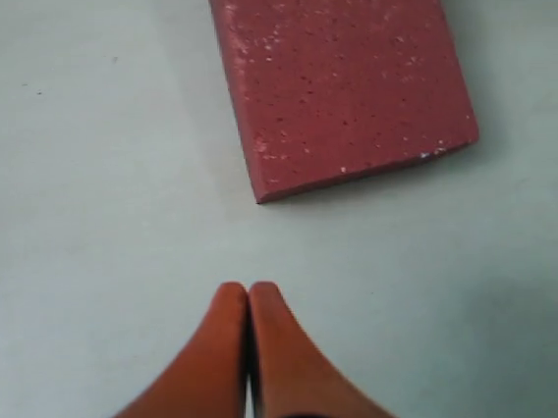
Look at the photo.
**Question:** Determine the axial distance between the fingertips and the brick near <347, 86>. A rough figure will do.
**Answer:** Roughly 6 inches.

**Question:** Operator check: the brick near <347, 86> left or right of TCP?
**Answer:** Right.

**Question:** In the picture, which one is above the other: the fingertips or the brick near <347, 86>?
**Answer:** The brick near <347, 86>.

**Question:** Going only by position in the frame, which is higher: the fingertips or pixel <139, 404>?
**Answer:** The fingertips.

